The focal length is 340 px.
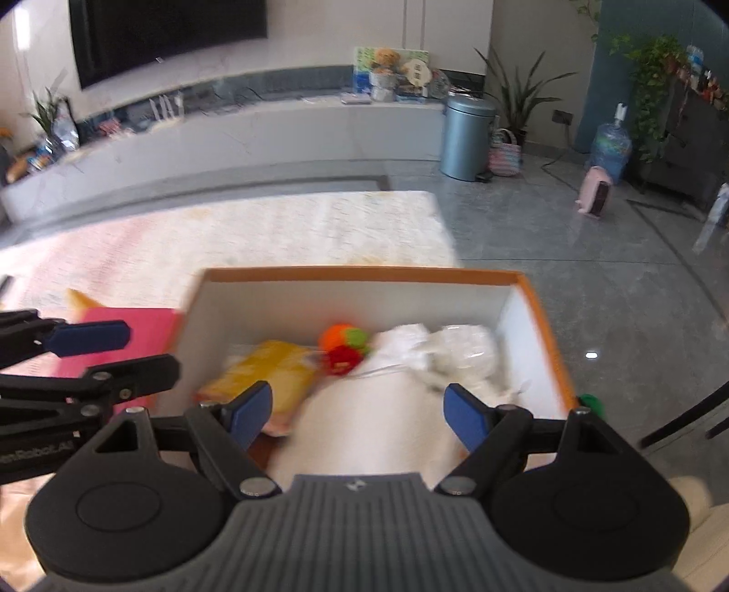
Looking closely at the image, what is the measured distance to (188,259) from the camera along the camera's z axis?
469 mm

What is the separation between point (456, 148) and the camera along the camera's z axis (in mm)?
1447

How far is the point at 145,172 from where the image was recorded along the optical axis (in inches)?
60.03

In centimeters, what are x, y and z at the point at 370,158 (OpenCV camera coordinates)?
(5.2, -77.2, 165.0)

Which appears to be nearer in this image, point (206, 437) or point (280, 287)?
point (206, 437)

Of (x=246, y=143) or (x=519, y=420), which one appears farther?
(x=246, y=143)

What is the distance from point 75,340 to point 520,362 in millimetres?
336

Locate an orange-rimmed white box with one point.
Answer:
(365, 273)

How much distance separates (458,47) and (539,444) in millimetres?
2017

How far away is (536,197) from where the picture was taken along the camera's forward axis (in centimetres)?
148.0

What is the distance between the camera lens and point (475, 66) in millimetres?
1480

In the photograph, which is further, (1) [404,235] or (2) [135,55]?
(2) [135,55]

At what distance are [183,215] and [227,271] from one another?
37.8 centimetres

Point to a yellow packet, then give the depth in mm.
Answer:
[269,369], 291 mm

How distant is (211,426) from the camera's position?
0.253 feet

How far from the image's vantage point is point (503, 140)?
4.940 ft

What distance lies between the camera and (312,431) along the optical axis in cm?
25.2

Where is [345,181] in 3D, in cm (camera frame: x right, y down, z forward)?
(-6.7, -58.4, 151.3)

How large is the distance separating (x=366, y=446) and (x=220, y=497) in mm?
182
